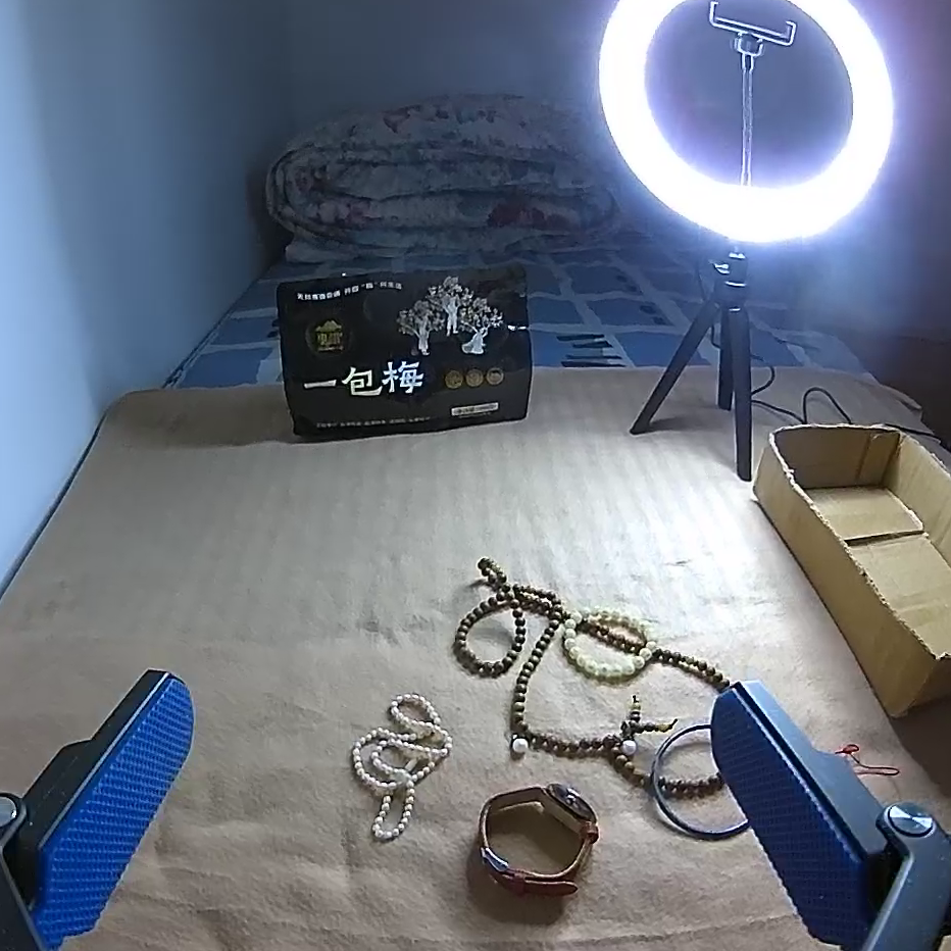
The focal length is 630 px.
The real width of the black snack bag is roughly 153 millimeters.
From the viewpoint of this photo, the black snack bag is 580 millimeters away.
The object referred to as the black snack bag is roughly 239 millimeters long.
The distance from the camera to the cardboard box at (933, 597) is 387 millimeters.
